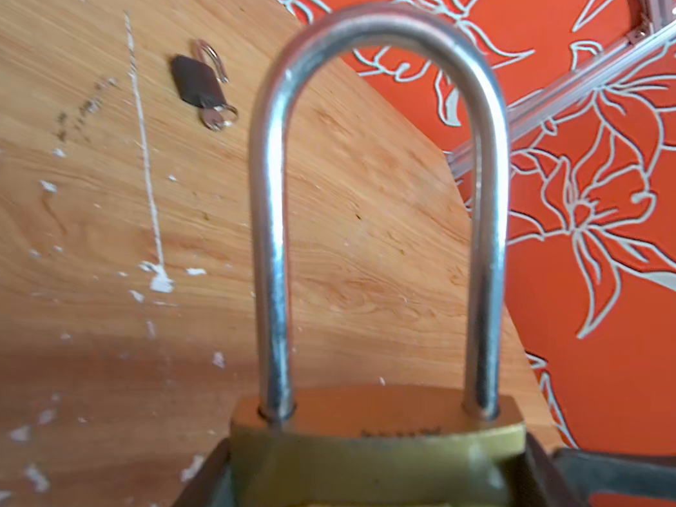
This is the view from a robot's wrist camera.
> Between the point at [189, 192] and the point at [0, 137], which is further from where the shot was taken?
point at [189, 192]
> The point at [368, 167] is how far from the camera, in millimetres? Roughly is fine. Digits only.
467
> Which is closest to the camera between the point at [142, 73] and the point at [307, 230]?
point at [142, 73]
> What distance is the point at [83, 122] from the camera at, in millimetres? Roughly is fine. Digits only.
215
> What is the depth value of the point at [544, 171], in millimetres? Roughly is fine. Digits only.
724
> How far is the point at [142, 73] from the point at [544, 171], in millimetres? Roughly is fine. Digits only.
668
